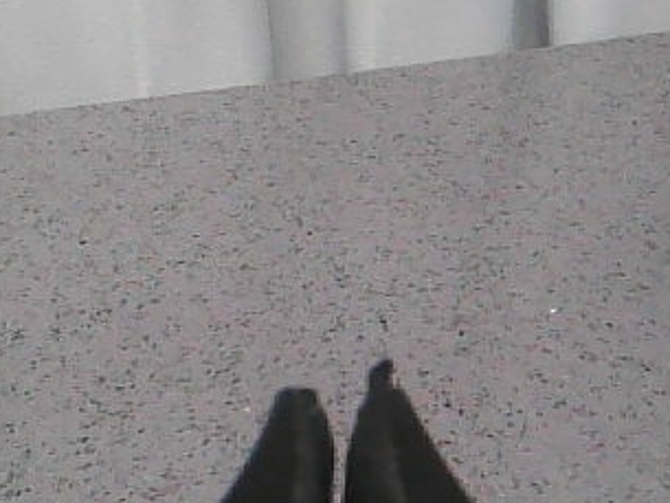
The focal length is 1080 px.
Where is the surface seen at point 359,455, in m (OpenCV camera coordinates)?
(0.002, 0.018, 0.098)

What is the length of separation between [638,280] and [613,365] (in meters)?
0.050

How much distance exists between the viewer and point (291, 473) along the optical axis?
93 millimetres

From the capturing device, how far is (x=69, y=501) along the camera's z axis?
34.2 cm

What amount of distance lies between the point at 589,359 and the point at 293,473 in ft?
1.018

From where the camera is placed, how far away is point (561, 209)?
45.8cm

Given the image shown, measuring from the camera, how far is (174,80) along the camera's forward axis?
0.524 meters

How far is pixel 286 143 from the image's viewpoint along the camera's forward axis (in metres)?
0.498

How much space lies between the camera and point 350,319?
1.331 ft

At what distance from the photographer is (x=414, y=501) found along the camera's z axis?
89 mm

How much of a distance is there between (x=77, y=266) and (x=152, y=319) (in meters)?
0.045

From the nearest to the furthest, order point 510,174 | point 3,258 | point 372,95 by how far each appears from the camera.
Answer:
point 3,258 → point 510,174 → point 372,95

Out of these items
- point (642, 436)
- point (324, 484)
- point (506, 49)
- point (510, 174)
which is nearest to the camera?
point (324, 484)

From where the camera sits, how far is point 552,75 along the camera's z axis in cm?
54.8

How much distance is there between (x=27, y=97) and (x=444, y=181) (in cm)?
21.6

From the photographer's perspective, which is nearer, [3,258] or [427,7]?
[3,258]

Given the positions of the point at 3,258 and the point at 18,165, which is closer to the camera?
the point at 3,258

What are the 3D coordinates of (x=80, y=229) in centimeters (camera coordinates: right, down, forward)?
(-10.5, -0.9, 44.9)

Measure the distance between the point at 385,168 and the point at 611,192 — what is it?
99 mm

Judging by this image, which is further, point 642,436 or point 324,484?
point 642,436

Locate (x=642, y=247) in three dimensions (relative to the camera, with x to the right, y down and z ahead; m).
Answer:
(0.124, -0.002, 0.437)

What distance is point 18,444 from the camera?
36.0 cm

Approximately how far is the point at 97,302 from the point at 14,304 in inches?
1.22
